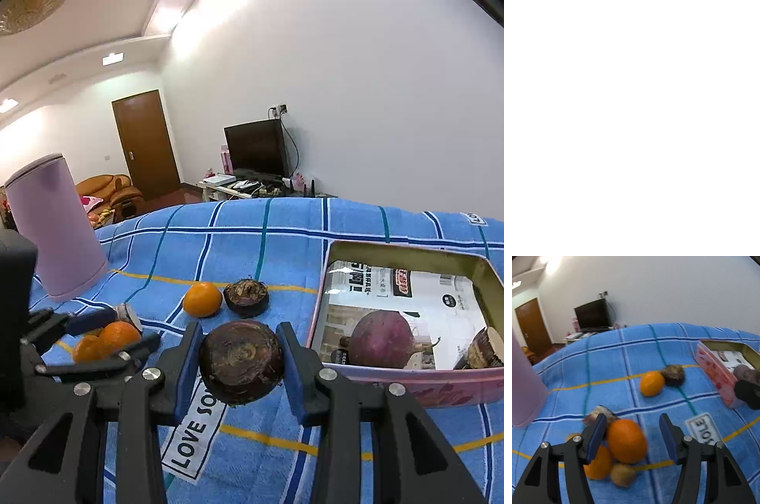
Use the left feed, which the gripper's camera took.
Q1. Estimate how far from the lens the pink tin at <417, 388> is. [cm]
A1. 10.6 cm

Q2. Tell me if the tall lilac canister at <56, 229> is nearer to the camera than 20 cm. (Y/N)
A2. N

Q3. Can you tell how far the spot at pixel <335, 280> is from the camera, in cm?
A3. 24.7 cm

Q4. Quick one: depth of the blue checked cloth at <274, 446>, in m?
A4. 0.116 m

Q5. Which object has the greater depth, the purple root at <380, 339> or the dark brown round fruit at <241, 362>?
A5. the purple root

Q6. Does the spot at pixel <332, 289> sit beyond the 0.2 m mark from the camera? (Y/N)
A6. Y

